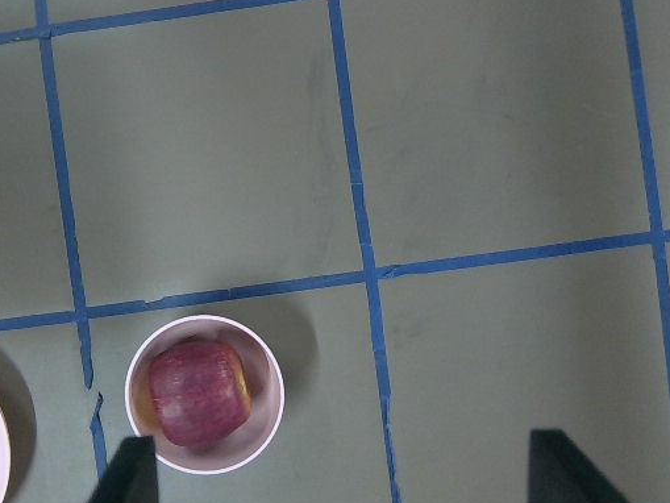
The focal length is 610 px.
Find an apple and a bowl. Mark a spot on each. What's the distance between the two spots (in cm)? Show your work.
Apple: at (199, 383), depth ≈ 47.5 cm
Bowl: at (248, 441), depth ≈ 49.1 cm
Gap across the image ≈ 6.3 cm
Depth gap = 49.1 − 47.5 = 1.6 cm
Straight-line distance = √(gap across the image² + depth gap²) = √(6.3² + 1.6²) = 6.5 cm
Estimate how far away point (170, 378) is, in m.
0.477
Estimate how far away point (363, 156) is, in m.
0.499
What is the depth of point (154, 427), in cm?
48.8
